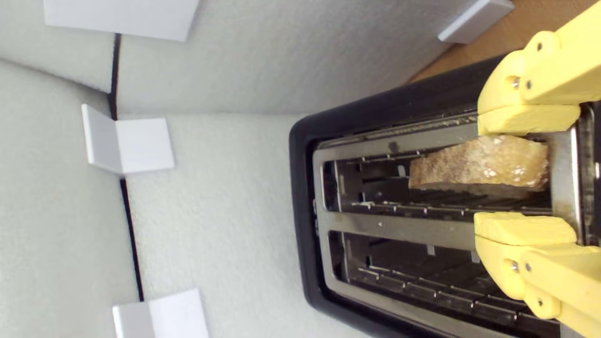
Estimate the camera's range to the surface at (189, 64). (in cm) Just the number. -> 39.9
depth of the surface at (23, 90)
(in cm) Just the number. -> 32.4
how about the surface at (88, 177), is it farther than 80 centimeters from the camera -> No
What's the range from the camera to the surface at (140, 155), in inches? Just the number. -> 16.9
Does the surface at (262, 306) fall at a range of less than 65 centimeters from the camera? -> Yes
